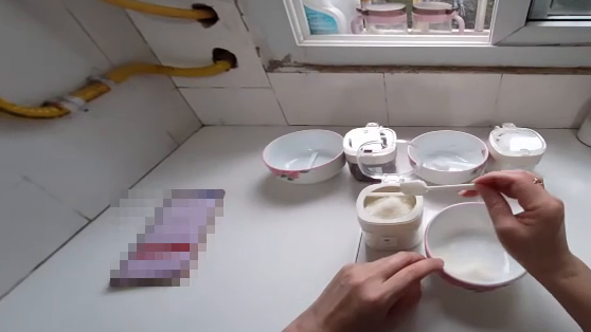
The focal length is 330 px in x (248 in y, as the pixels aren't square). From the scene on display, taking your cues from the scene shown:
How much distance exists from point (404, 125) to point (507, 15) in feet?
1.009

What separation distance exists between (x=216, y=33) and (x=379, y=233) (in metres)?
0.460

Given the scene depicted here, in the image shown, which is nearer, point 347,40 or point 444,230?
point 444,230

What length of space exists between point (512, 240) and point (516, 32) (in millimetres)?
428

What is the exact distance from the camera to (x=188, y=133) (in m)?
0.735

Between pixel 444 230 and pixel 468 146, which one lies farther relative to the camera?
pixel 468 146

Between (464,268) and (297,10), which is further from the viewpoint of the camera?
(297,10)

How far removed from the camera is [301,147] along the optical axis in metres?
0.564

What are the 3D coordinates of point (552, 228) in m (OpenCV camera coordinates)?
(0.202, 0.074, 0.229)

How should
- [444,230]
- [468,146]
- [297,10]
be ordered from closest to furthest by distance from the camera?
[444,230], [468,146], [297,10]

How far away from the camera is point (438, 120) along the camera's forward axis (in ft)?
1.850

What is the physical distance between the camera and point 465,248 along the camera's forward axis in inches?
14.39

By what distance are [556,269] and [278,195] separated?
1.279ft

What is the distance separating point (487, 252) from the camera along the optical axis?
1.150 feet

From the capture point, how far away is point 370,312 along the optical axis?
0.292 m

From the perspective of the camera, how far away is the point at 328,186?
53.3 cm

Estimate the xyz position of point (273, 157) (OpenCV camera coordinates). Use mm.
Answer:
(-29, -19, 547)

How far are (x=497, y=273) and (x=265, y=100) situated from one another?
53.2cm

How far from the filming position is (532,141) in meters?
0.379

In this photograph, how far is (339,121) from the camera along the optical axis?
64.3 centimetres

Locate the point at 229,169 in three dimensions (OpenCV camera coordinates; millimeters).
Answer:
(-96, 5, 616)

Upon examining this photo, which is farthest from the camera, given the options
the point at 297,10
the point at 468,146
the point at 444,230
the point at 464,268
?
the point at 297,10

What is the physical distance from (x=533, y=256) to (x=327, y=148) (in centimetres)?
38.7
